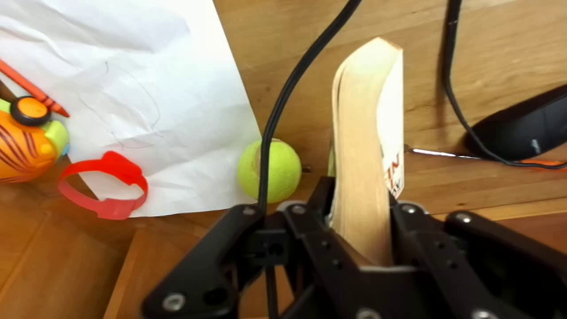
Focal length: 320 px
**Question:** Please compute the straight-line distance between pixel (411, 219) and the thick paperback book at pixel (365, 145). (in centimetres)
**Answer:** Approx. 4.1 centimetres.

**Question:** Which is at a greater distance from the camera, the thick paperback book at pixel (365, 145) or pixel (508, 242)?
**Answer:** The thick paperback book at pixel (365, 145).

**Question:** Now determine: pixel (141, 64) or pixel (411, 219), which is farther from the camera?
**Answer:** Pixel (141, 64).

